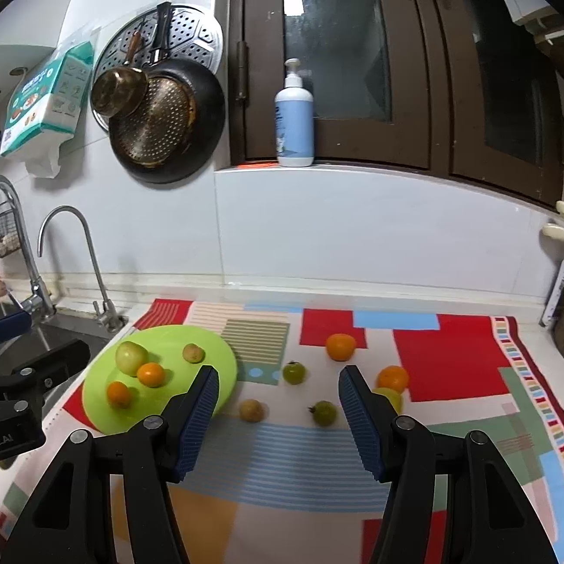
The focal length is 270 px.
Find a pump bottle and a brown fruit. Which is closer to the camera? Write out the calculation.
Pump bottle: at (294, 122), depth ≈ 34.2 cm
Brown fruit: at (251, 410), depth ≈ 26.9 cm
Comparison: 26.9 < 34.2
Closer: brown fruit
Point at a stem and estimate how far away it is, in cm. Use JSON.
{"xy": [312, 410], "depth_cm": 27.0}
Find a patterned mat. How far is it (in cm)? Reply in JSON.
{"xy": [448, 356], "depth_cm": 34.8}
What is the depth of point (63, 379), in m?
0.10
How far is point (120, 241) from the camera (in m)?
0.48
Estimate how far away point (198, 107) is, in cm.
30.2
